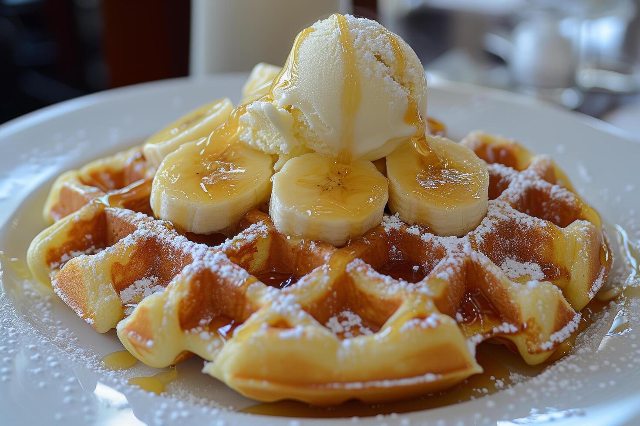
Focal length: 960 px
[request] Along the viewing direction, how far away is the banana slice at (210, 186) in centimeters?
[reply] 27.4 cm
[request] Distance from the banana slice at (210, 186) to the scoop of vanilla ice cream at (327, 92) in centimeters?
[reply] 4.3 cm
[request] How far does the camera sit from point (45, 316) in centimeters?
[reply] 27.7 cm
[request] Compute the norm of the vector from the waffle at (341, 294) to point (64, 231). Measure in centimeters.
[reply] 8.9 cm
[request] What is the Euclidean distance between point (45, 316) and point (116, 307) in centimeters?
[reply] 2.6 cm
[request] Tell me the distance from the viewpoint to the scoop of vanilla ice cream at (327, 92). Measure in centimeters.
[reply] 26.6 cm
[request] How far from the camera would you say the waffle at (341, 294) is in centimeters?
[reply] 25.9 cm
[request] Give me the range from the camera to point (517, 337). Measure in centimeters.
[reply] 25.6 cm
